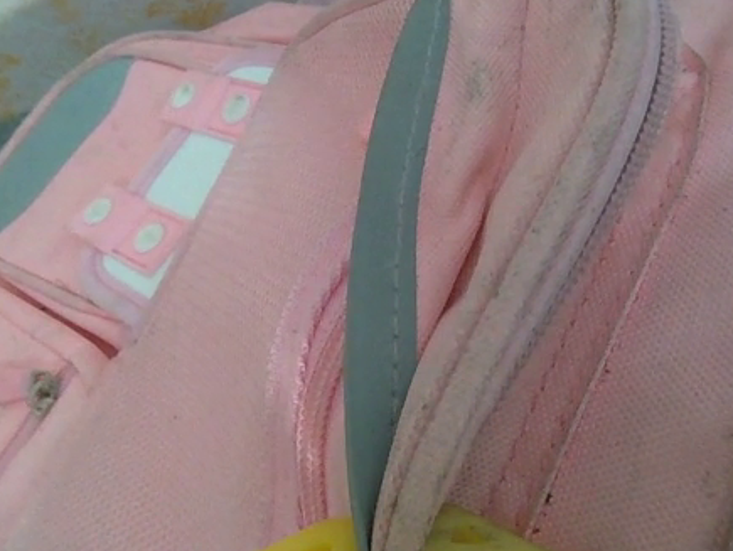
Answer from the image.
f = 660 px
depth check: the spot at <523, 300> beyond the spot at <464, 152>? Answer yes or no.
Answer: no
The spot at <578, 235> and the spot at <2, 53>: which one is nearer to the camera?
Answer: spot at <578, 235>
How far away does the spot at <565, 437> sit from the point where this was shot (inches)? Number only.
Answer: 3.9
How far into the scene is the spot at <21, 19>, counting from the camera (inches)? Number only.
Answer: 15.6
